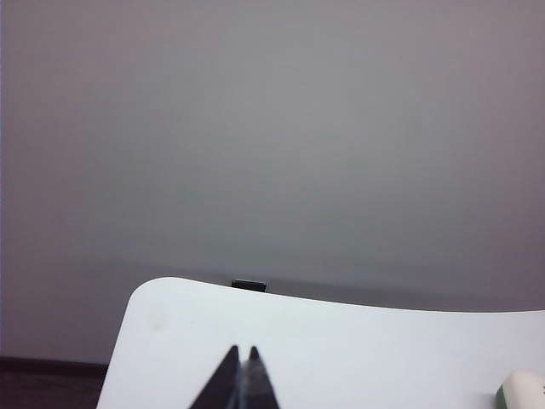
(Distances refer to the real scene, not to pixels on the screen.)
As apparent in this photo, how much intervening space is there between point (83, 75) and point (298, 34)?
1.278 ft

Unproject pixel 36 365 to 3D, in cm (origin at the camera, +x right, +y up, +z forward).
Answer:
(-68.4, -45.1, 108.7)

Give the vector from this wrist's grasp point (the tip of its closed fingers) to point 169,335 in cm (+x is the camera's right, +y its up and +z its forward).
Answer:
(-11.7, -11.1, 35.2)

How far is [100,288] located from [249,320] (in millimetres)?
606

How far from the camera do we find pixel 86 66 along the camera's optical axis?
689mm

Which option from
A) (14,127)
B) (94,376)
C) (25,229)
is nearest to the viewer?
(14,127)

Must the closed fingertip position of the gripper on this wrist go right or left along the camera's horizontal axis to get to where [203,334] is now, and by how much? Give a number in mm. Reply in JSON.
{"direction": "left", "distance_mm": 80}

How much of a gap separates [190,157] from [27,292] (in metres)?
0.553

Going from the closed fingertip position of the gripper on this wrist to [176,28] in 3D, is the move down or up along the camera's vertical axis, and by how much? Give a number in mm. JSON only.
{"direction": "up", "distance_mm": 340}

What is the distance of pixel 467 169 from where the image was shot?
836mm

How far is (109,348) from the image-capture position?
106.0 centimetres

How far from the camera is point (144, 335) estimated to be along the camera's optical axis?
1.441 ft

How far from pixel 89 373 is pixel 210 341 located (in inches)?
34.40

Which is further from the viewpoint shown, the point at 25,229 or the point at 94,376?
the point at 94,376

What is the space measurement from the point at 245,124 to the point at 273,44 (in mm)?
155

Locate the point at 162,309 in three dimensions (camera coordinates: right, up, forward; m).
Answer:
(-0.145, -0.128, 0.477)

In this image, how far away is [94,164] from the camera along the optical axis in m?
0.780

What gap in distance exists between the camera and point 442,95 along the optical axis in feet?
2.462

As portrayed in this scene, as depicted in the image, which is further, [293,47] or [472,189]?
[472,189]

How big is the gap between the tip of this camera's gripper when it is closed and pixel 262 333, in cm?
40.1

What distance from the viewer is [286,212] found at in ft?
2.833

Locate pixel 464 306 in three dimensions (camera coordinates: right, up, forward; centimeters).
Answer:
(49.6, -27.1, 104.3)

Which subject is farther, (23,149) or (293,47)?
(23,149)

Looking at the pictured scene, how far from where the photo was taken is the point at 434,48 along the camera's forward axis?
0.706 metres

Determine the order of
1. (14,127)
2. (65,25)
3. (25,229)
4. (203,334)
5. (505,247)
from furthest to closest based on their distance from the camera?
1. (505,247)
2. (25,229)
3. (14,127)
4. (65,25)
5. (203,334)

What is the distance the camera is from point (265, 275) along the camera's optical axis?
954 mm

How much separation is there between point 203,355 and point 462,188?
68.2 cm
